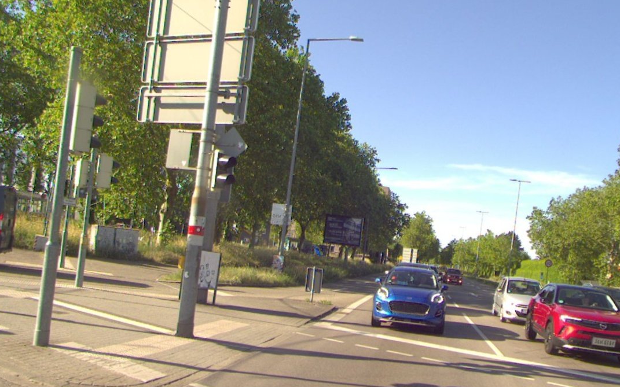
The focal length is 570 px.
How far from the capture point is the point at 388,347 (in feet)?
35.2

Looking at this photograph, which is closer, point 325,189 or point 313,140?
point 313,140

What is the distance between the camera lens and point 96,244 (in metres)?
25.7

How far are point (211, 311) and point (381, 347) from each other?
427 centimetres

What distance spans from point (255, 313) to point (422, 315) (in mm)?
4020

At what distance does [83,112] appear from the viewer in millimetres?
7295

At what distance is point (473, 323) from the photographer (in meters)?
17.9

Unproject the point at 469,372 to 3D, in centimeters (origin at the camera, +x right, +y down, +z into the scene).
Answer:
(259, 278, 892)

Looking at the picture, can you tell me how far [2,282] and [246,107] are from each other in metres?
7.70

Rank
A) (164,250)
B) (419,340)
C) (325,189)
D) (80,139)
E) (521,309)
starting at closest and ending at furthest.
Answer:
1. (80,139)
2. (419,340)
3. (521,309)
4. (164,250)
5. (325,189)

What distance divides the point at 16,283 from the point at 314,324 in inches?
272

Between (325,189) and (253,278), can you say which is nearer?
(253,278)

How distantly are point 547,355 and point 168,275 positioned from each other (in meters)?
15.1

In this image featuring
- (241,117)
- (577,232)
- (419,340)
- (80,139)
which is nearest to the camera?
(80,139)

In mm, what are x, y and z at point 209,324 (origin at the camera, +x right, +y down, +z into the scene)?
(-1931, 2435, 10881)

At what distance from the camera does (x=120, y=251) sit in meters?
26.4

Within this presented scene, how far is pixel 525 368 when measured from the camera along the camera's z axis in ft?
32.2

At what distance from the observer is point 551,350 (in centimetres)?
1185

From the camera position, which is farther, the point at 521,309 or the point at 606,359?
the point at 521,309

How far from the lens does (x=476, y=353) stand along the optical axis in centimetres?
1112

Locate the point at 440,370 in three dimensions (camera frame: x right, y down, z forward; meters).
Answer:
(2.08, 2.71, 8.82)

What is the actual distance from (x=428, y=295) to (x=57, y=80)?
22034 mm

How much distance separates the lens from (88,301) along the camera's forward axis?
1170cm
